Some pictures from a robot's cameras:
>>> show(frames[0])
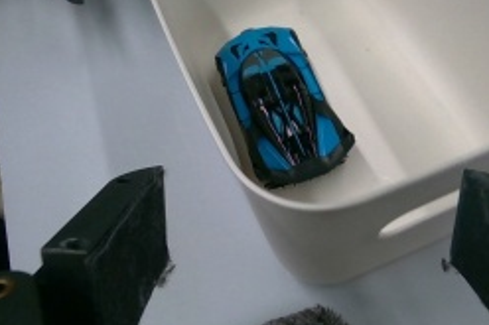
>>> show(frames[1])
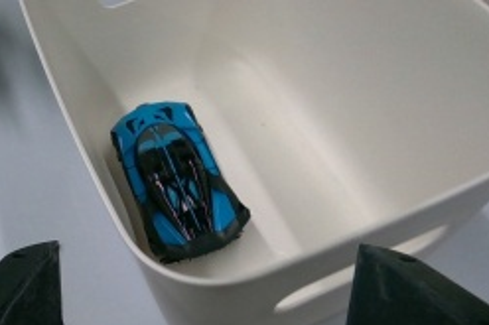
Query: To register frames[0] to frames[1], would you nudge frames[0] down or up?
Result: Down
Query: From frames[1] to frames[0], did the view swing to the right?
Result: No
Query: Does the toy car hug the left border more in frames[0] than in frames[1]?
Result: No
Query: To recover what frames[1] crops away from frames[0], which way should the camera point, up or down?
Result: Down
